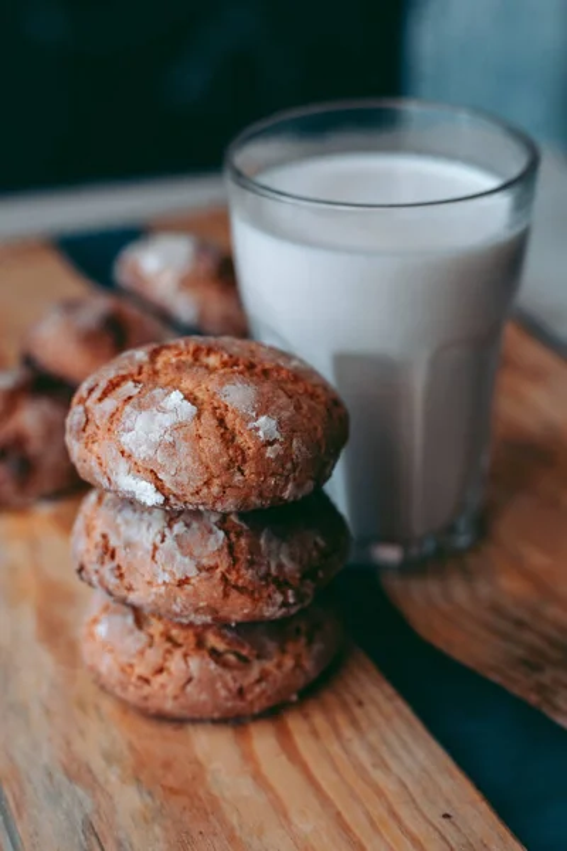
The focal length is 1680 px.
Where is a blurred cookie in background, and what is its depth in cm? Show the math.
Pixel: (88, 335)
Opposite edges: (23, 353), (160, 321)
Span in pixels = sqrt((160 - 23)^2 + (353 - 321)^2) = 141 px
Real span ≈ 4.3 cm
Distance from the camera = focal length * real span / span in pixels = 1680 * 4.3 / 141 = 51.2 cm
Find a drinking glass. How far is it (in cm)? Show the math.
Pixel: (391, 295)
Opposite edges: (362, 104), (425, 555)
Span in pixels = sqrt((425 - 362)^2 + (555 - 104)^2) = 455 px
Real span ≈ 11.9 cm
Distance from the camera = focal length * real span / span in pixels = 1680 * 11.9 / 455 = 43.9 cm
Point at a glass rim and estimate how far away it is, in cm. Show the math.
Pixel: (377, 104)
Opposite edges: (224, 158), (536, 146)
Span in pixels = sqrt((536 - 224)^2 + (158 - 146)^2) = 312 px
Real span ≈ 8.4 cm
Distance from the camera = focal length * real span / span in pixels = 1680 * 8.4 / 312 = 45.2 cm
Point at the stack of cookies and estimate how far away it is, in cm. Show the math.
Pixel: (209, 525)
Opposite edges: (203, 338), (211, 718)
Span in pixels = sqrt((211 - 203)^2 + (718 - 338)^2) = 380 px
Real span ≈ 8.7 cm
Distance from the camera = focal length * real span / span in pixels = 1680 * 8.7 / 380 = 38.5 cm
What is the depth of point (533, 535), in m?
0.469
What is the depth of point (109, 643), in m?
0.401
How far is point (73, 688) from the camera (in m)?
0.413
